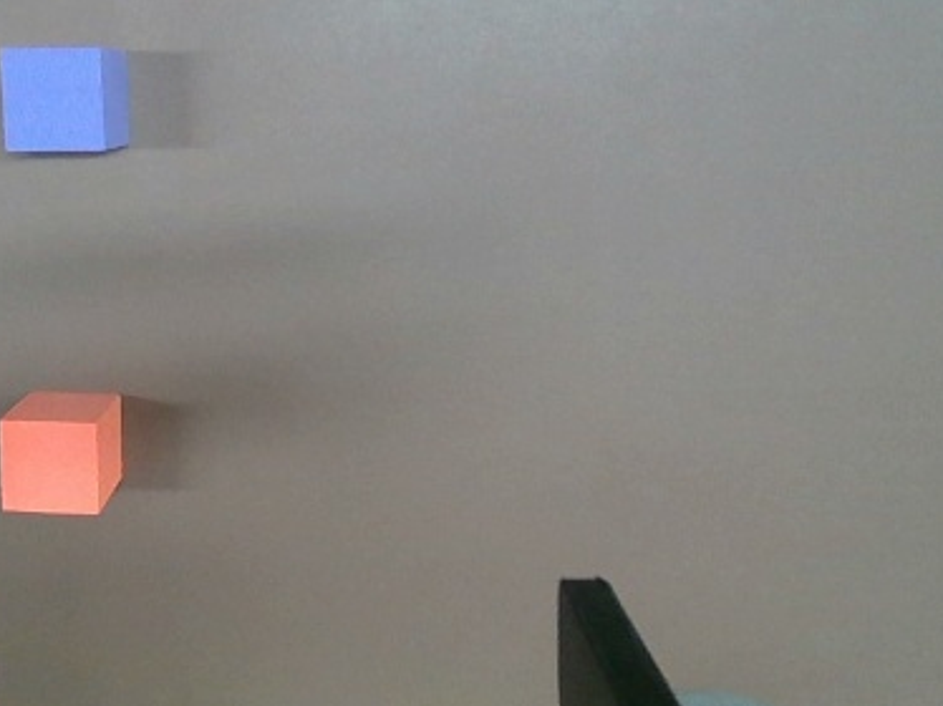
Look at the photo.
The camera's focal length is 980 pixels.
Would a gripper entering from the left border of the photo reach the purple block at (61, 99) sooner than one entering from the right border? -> Yes.
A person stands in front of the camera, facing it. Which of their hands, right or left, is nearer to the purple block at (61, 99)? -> Right.
